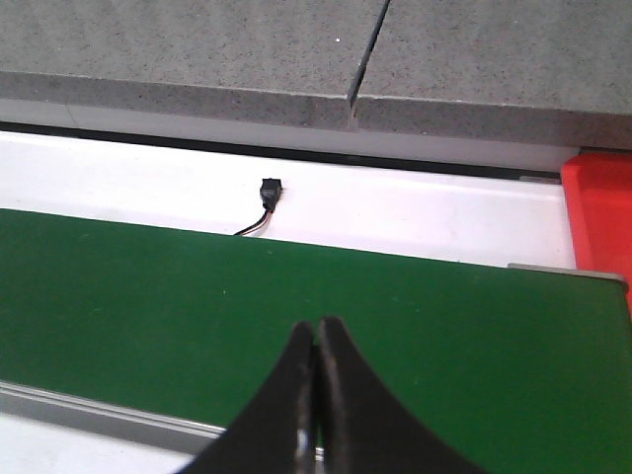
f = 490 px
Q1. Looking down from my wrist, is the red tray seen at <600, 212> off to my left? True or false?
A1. false

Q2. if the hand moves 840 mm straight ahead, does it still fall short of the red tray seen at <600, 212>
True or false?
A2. false

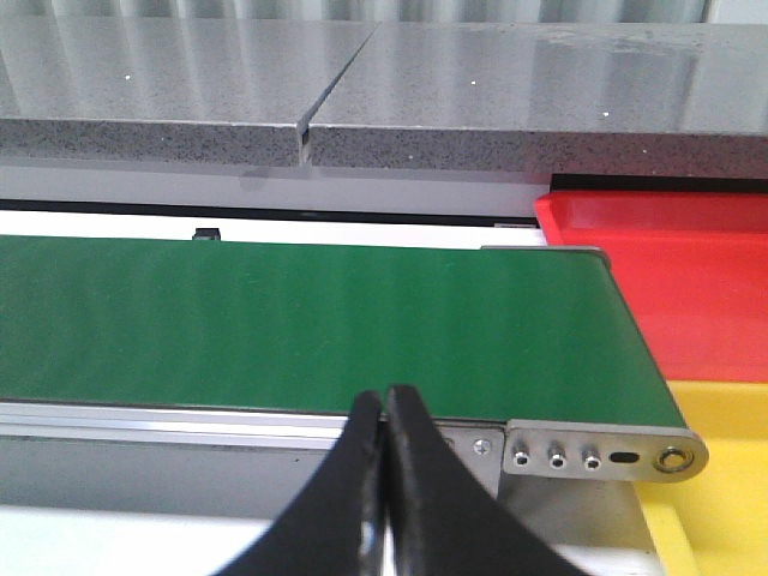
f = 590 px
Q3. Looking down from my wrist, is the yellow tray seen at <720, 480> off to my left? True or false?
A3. false

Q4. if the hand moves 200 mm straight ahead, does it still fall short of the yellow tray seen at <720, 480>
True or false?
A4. false

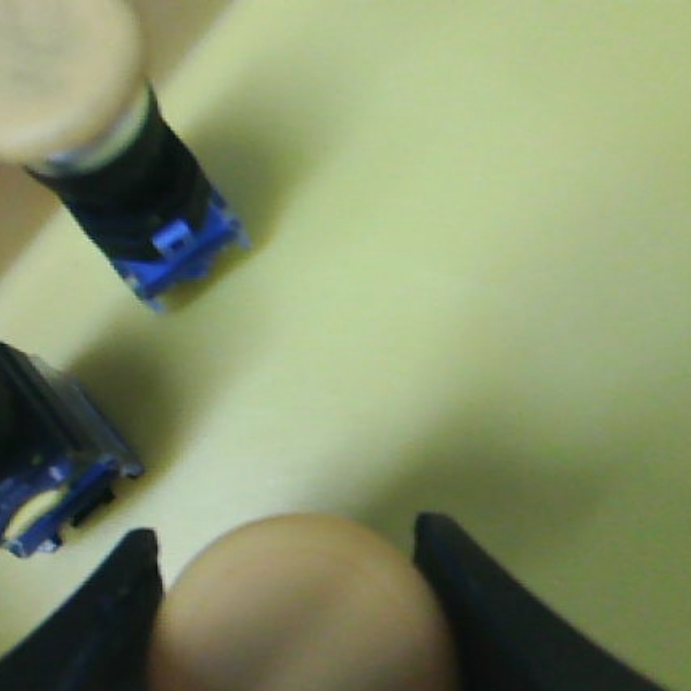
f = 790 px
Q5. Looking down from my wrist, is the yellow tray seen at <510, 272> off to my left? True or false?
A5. false

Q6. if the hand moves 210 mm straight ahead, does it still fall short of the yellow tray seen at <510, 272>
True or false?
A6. false

